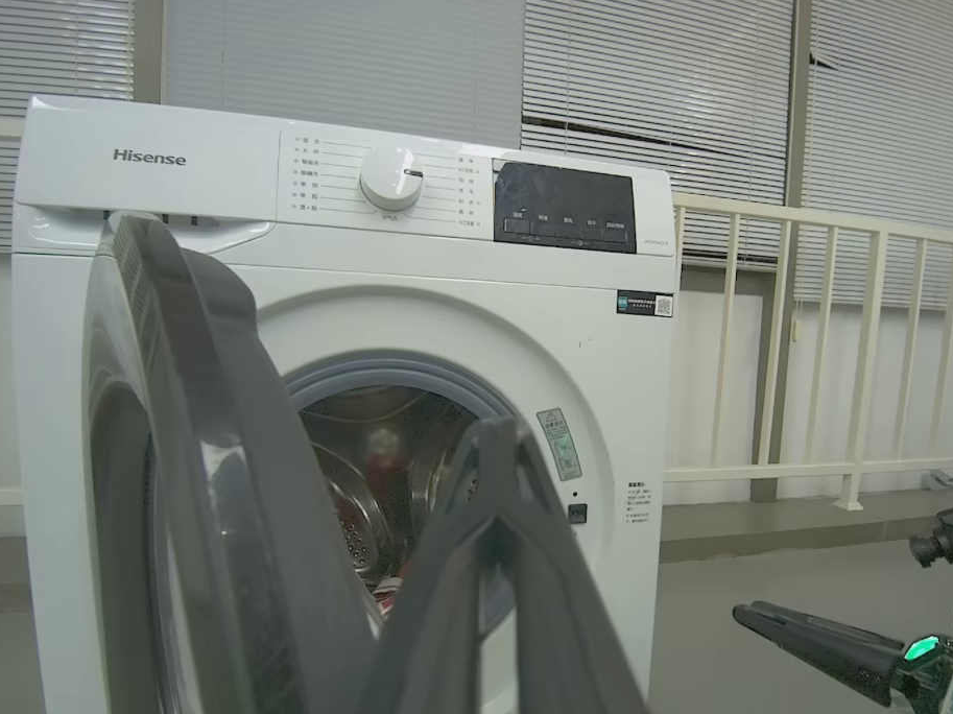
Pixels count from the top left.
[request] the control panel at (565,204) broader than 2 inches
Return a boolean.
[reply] true
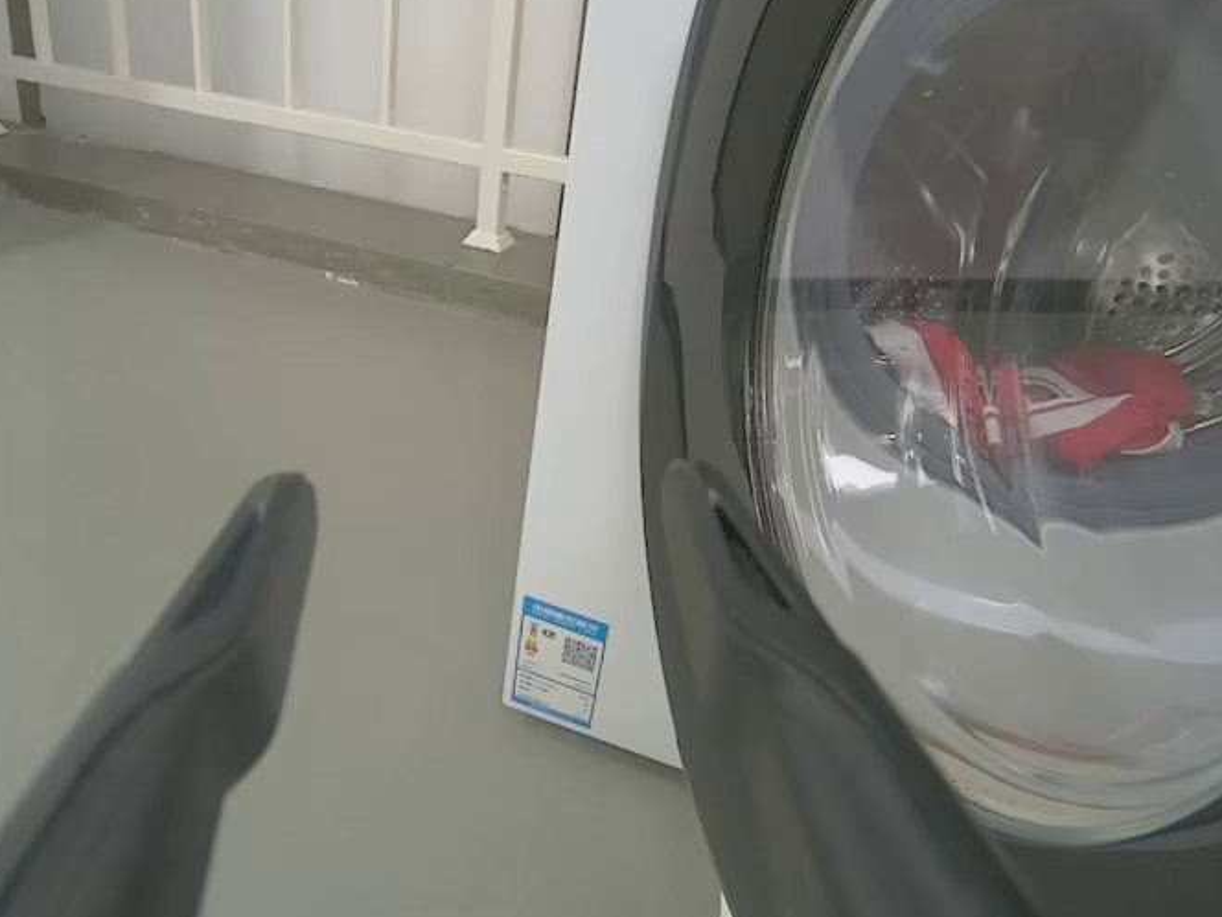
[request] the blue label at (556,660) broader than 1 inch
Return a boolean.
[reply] true
